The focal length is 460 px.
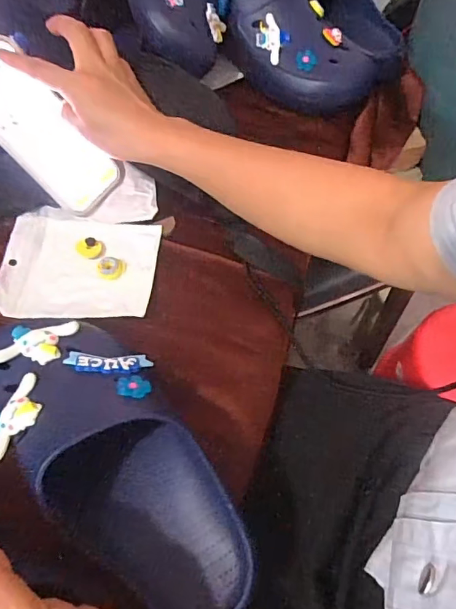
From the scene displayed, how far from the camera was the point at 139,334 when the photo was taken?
17.68 inches

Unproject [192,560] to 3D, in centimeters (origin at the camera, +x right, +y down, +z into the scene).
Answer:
(-2.6, 18.9, 34.2)

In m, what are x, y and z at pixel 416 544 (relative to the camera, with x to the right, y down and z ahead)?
(0.105, 0.133, 0.245)

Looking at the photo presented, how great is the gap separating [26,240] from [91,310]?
0.107 metres

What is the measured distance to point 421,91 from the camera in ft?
2.065

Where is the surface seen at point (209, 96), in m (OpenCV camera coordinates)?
(-0.020, -0.262, 0.604)

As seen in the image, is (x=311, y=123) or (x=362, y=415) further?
(x=311, y=123)

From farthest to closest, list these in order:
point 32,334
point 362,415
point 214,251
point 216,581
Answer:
point 214,251, point 362,415, point 32,334, point 216,581

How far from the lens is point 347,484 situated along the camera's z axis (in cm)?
39.1

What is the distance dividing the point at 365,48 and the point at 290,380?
18.44 inches

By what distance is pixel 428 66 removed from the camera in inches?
24.61

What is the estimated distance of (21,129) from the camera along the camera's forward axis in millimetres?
489

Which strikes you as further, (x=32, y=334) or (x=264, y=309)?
(x=264, y=309)

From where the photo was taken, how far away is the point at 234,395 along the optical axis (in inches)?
16.64

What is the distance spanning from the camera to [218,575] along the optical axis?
0.333 metres

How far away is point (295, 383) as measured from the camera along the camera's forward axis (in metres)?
0.470

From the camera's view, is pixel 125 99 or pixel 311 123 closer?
pixel 125 99

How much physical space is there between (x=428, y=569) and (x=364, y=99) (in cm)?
56.0

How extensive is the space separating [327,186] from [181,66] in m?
0.288

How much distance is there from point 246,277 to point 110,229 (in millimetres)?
156

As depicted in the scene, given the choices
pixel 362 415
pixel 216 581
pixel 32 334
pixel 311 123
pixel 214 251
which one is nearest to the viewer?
pixel 216 581

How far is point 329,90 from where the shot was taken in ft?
1.968
